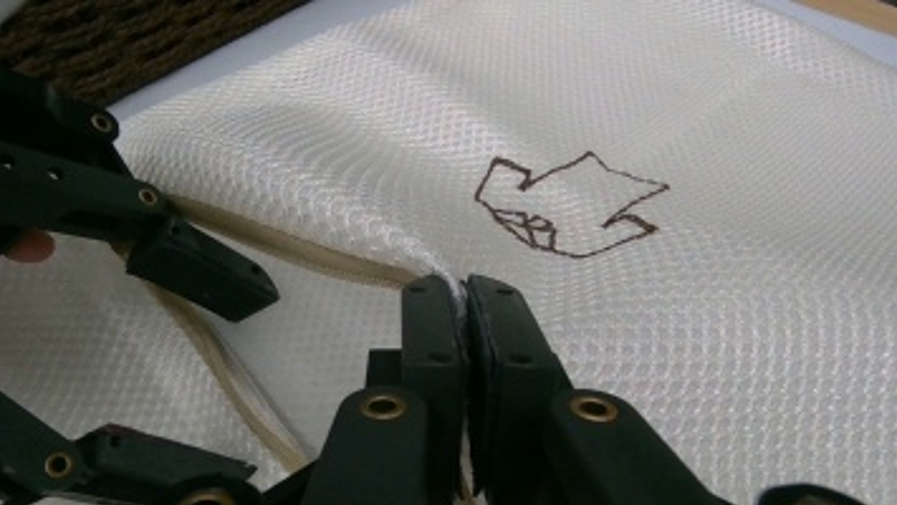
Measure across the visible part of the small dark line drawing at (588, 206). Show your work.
Physical span ~ 6.5 cm
Edge pixels: (484, 181), (653, 223)
Apparent span = sqrt((653 - 484)**2 + (223 - 181)**2) = 174 px
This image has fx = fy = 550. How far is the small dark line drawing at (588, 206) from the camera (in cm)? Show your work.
Distance from the camera = focal length * physical span / apparent span = 550 * 6.5 / 174 = 20.5 cm
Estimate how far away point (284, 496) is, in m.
0.065
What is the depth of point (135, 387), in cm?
17.2
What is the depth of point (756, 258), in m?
0.191
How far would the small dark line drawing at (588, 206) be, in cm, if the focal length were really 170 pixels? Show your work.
Distance from the camera = focal length * physical span / apparent span = 170 * 6.5 / 174 = 6.4 cm
